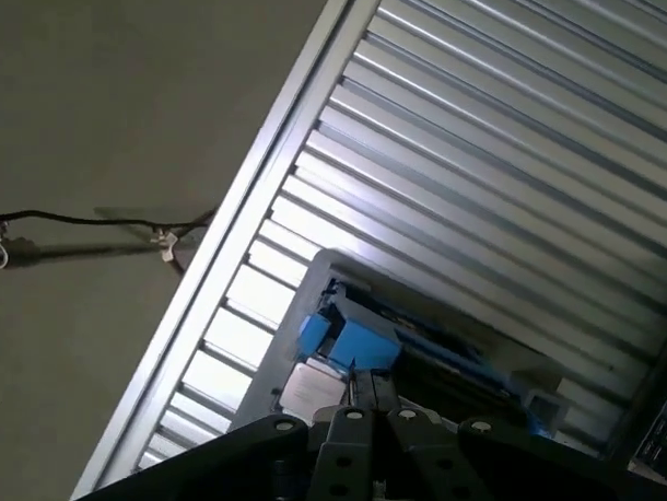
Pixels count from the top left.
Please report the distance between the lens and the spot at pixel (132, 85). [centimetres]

111.1 centimetres

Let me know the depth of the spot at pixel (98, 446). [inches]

13.7 inches

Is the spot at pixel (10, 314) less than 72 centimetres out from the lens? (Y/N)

N

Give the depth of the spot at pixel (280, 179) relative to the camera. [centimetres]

34.3 centimetres

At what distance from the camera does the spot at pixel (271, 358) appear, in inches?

13.2 inches

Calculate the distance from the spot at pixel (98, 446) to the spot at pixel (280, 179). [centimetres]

26.3 centimetres

